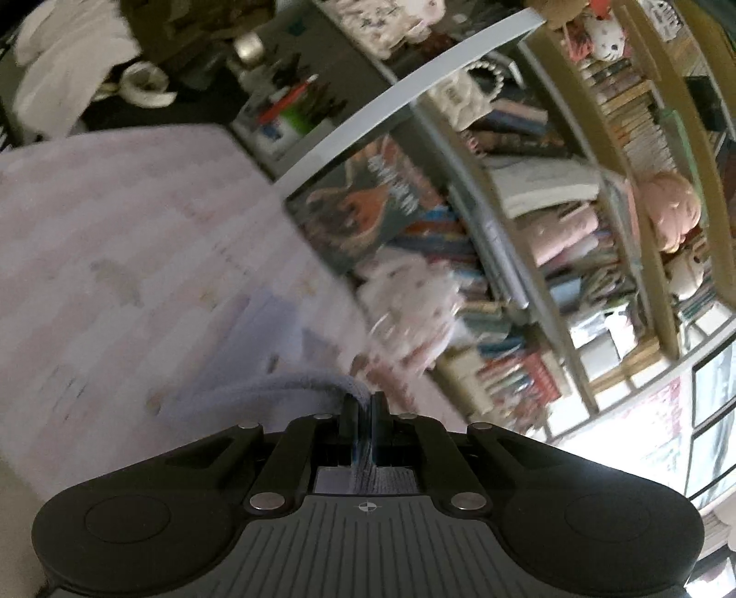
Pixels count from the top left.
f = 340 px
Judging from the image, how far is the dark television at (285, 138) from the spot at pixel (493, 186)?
I can't see the dark television here.

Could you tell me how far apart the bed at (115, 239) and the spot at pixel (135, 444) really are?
approx. 18.9 centimeters

